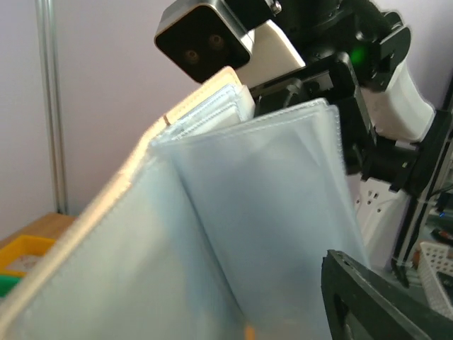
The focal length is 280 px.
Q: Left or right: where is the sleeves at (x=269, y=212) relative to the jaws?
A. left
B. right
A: B
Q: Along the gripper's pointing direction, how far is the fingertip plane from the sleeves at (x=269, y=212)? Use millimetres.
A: 19 mm
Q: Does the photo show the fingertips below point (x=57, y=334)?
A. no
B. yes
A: A
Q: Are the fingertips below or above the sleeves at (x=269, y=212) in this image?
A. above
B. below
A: B
